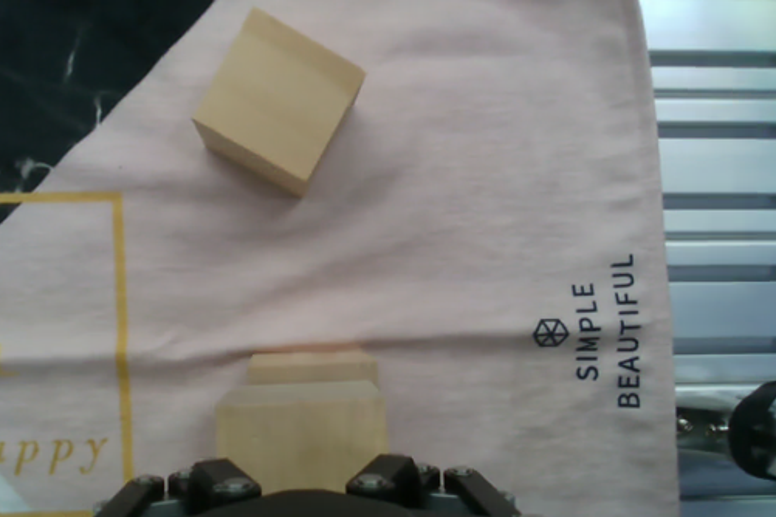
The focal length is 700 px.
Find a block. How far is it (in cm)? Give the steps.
Pixel: (282, 93)
Edges: (219, 71), (334, 132)
Size in pixels = √((334 − 219)² + (132 − 71)²) = 130 px
Actual size ≈ 5.9 cm
Distance = focal length × actual size / size in pixels = 700 × 5.9 / 130 = 31.8 cm
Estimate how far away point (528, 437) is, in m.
0.377
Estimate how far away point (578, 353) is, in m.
0.377
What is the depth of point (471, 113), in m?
0.380
